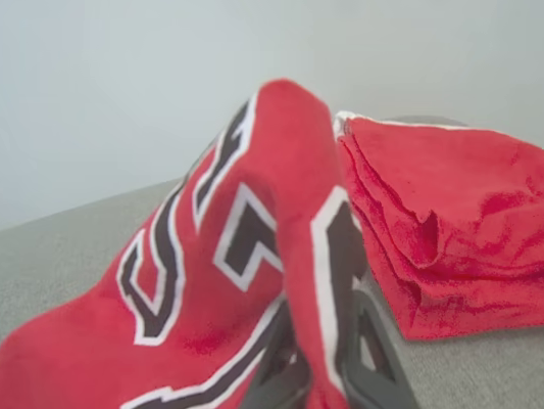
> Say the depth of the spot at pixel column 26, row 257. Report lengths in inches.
The spot at pixel column 26, row 257 sits about 14.9 in away.
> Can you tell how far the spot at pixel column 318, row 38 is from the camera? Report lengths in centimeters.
Maybe 66.0 cm.
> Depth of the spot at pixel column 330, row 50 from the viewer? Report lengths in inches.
Around 26.2 in.
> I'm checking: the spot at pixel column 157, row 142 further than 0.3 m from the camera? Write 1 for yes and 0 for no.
1
